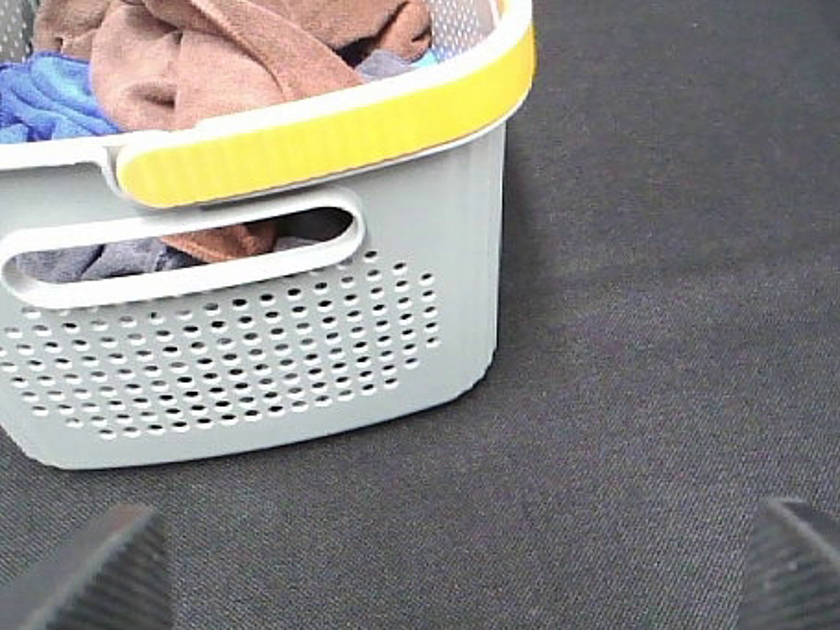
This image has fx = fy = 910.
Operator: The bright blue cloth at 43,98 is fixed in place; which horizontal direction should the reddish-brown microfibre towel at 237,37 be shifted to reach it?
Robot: left
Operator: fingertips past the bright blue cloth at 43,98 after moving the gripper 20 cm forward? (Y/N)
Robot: N
